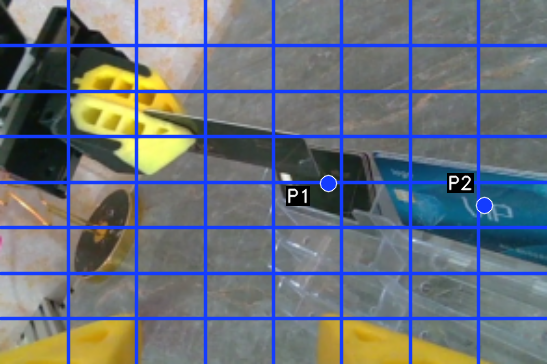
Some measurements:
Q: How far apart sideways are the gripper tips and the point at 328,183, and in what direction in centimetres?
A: Right by 6.2cm
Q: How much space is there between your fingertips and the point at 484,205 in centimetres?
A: 14.7cm
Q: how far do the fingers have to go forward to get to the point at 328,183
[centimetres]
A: 16.9cm
